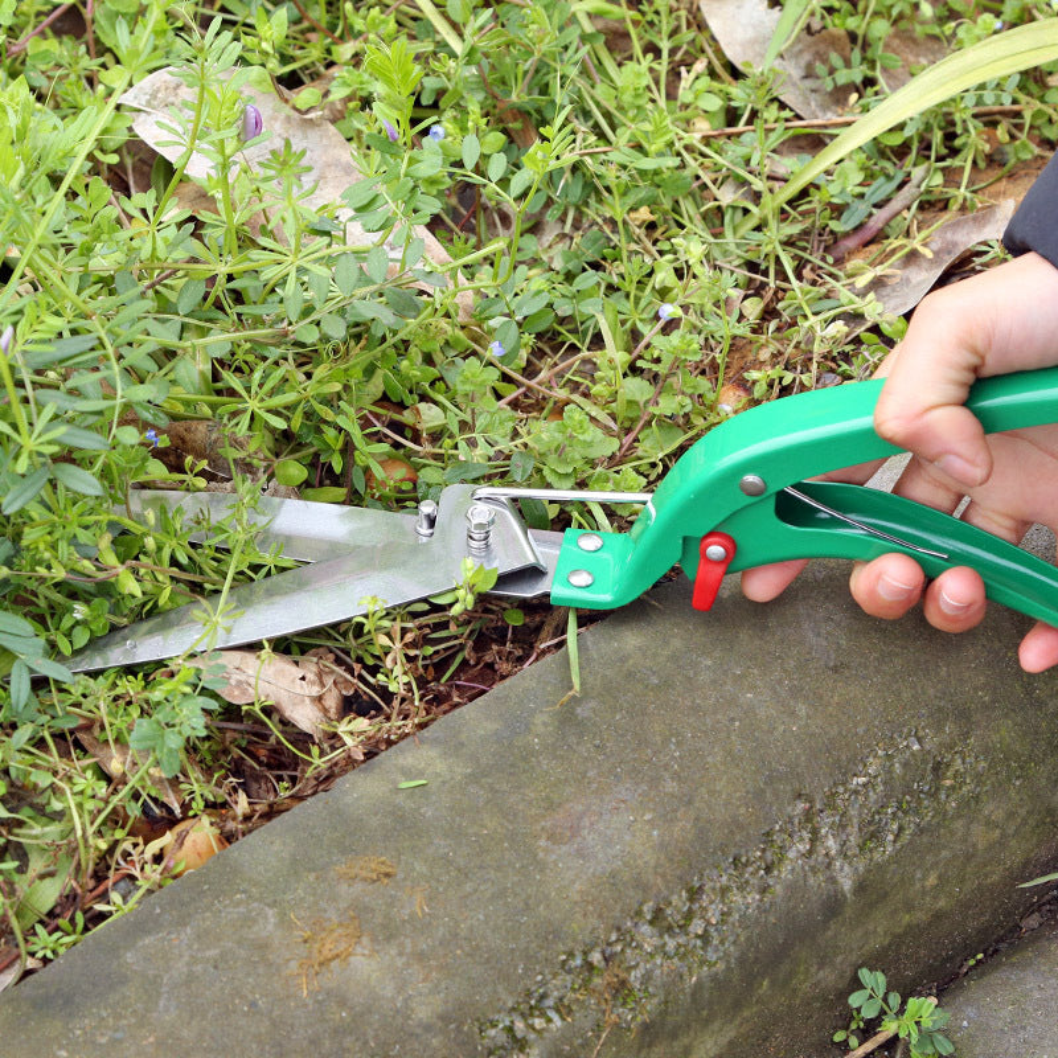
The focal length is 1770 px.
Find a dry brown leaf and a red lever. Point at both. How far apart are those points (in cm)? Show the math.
Dry brown leaf: at (279, 128), depth ~ 71.9 cm
Red lever: at (712, 568), depth ~ 56.4 cm
Difference across the image ~ 23.6 cm
Depth difference = 71.9 - 56.4 = 15.5 cm
Total distance = sqrt(difference across the image**2 + depth difference**2) = sqrt(23.6**2 + 15.5**2) = 28.2 cm
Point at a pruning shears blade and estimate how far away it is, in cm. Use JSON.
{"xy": [340, 585], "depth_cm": 59.6}
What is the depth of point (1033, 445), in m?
0.620
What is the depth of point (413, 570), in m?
0.597
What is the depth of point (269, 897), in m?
0.517
